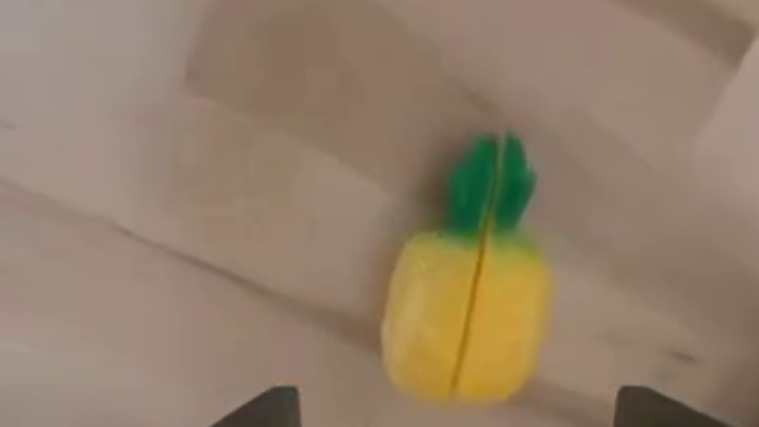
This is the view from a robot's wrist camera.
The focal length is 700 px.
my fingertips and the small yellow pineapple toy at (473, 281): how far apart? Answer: It measures 9.0 centimetres.
